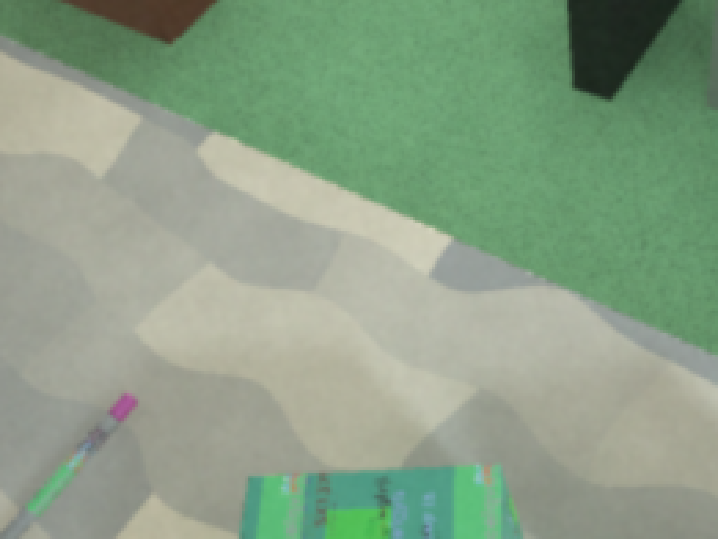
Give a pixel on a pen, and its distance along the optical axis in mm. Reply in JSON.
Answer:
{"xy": [31, 512], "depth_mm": 422}

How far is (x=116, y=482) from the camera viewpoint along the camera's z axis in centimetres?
42.8

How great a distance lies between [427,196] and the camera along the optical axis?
5.261 ft

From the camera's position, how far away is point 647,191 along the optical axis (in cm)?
148.8

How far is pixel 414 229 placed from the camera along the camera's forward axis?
1.530 ft
